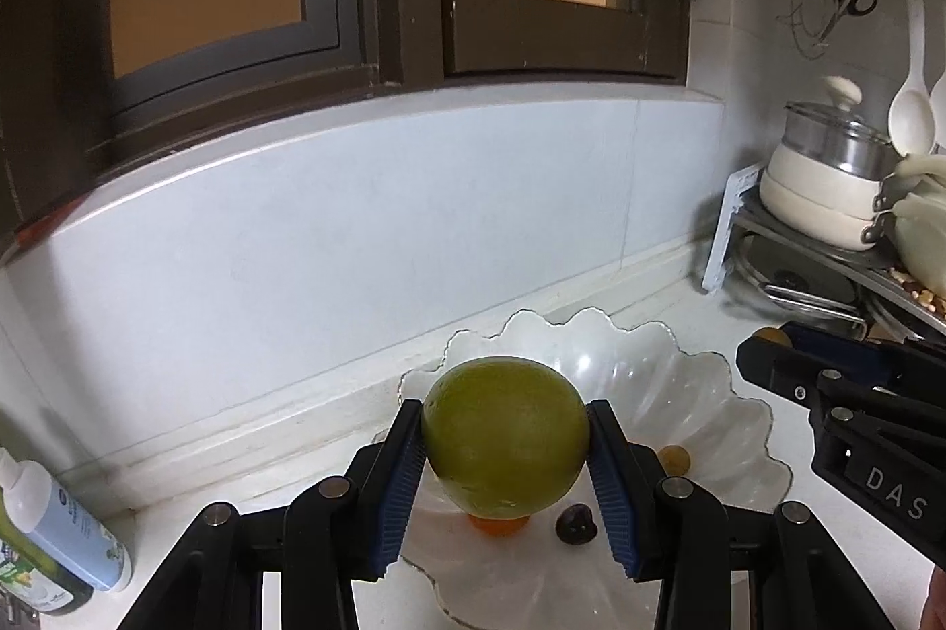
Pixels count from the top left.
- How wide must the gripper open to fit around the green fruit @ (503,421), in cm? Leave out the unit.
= 4.1
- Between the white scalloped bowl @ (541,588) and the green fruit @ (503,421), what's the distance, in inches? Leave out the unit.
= 7.8
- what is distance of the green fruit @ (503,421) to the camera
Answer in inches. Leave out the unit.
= 3.6
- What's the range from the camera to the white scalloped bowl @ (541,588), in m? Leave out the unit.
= 0.214
